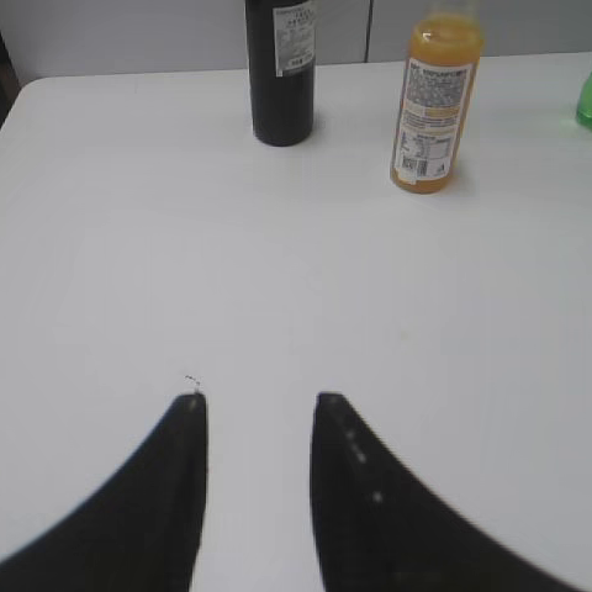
<question>If x-coordinates increased from the right edge toward the left edge, would the juice bottle @ (447, 42) have a higher x-coordinate than the wine bottle @ (280, 25)?</question>
<answer>no</answer>
<question>If someone at the camera is told to take the leftmost of the two, which do they pick, the wine bottle @ (280, 25) or the juice bottle @ (447, 42)?</question>
<answer>the wine bottle</answer>
